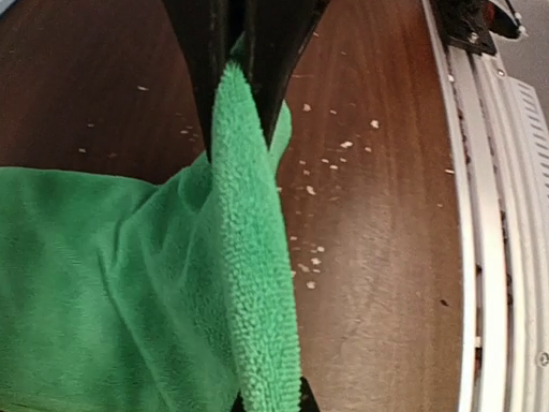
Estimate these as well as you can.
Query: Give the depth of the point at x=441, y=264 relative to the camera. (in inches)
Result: 8.8in
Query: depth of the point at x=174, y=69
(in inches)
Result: 10.4in
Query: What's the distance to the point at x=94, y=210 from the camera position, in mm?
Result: 203mm
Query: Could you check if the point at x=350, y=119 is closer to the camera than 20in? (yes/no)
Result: Yes
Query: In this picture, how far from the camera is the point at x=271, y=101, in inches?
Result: 3.8in
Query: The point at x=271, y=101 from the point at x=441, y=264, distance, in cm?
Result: 18.4cm
